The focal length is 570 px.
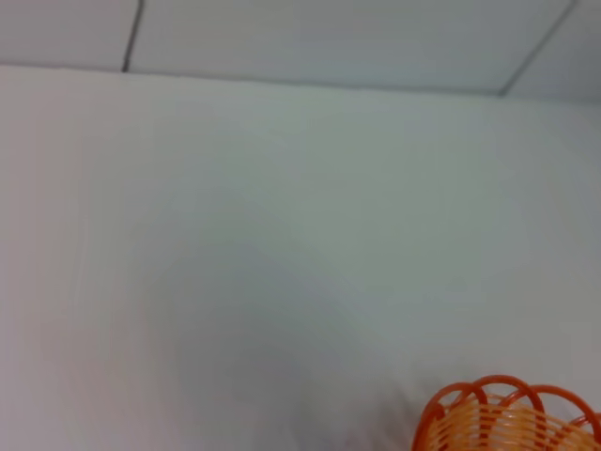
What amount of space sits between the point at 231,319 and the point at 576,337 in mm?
213

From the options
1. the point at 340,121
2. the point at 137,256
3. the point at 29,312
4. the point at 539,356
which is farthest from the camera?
the point at 340,121

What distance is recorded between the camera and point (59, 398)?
20.8 centimetres

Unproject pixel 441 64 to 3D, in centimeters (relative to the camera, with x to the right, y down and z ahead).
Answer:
(12.2, -13.5, 47.4)

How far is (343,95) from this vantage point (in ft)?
1.426

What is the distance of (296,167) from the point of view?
0.352 meters

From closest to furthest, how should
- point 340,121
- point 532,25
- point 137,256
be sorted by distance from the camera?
point 137,256, point 340,121, point 532,25

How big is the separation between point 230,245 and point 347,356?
7.9 centimetres

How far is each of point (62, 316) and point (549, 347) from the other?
0.846 feet

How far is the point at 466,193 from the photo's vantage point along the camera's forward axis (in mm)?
406

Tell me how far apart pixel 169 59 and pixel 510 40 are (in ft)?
0.974

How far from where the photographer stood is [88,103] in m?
0.321

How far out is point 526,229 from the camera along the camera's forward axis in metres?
0.402

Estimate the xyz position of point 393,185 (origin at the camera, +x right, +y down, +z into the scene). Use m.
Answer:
(0.066, -0.028, 0.378)

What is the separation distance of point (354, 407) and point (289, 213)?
11.5cm

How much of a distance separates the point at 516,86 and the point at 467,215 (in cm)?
22.9

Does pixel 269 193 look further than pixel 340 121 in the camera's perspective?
No

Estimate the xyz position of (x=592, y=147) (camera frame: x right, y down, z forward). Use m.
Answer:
(0.282, -0.077, 0.547)

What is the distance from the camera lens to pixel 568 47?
53.7cm

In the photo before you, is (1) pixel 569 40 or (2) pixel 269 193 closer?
(2) pixel 269 193

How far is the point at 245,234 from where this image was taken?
297 millimetres

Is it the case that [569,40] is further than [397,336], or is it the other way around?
[569,40]

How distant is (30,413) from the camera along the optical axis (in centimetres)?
20.2
